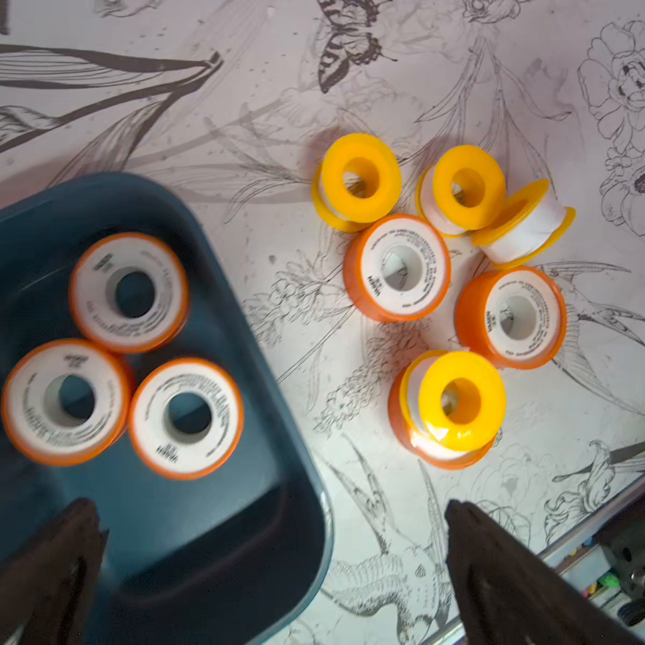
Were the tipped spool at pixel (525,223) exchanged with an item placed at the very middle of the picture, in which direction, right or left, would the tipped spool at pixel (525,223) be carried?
Left.

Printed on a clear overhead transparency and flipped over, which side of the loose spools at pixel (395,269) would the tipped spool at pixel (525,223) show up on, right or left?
Left.

